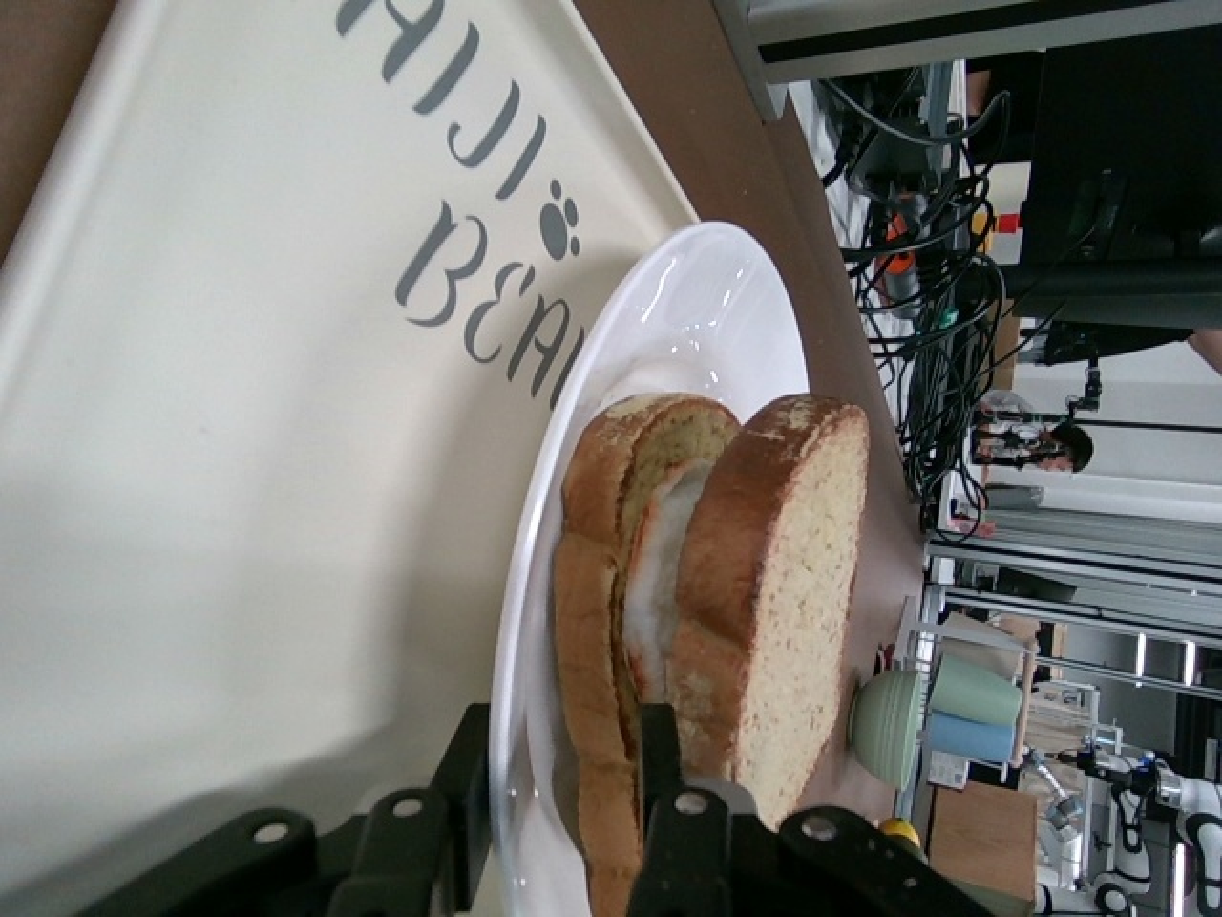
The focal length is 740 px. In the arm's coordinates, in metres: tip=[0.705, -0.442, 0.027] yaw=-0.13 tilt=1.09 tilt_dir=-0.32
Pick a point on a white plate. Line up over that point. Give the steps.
White plate: at (697, 319)
Where the gripper would land: (471, 714)
Offset right in the picture ≈ 0.100 m
Offset up in the picture ≈ 0.088 m
Picture right, in the arm's axes = (cos(yaw), sin(yaw)) = (cos(-0.13), sin(-0.13)) = (0.992, -0.130)
Picture up, in the arm's axes = (-sin(yaw), cos(yaw)) = (0.130, 0.992)
Move = offset right × picture right + offset up × picture up = 0.100 × (0.992, -0.130) + 0.088 × (0.130, 0.992) = (0.111, 0.074) m
Goal = tip + move = (0.705, -0.442) + (0.111, 0.074) = (0.816, -0.368) m
Distance to move = √(0.111² + 0.074²) = 0.133 m
Lined up before moving (within 0.02 m)? 0.133 ≥ 0.02, so no
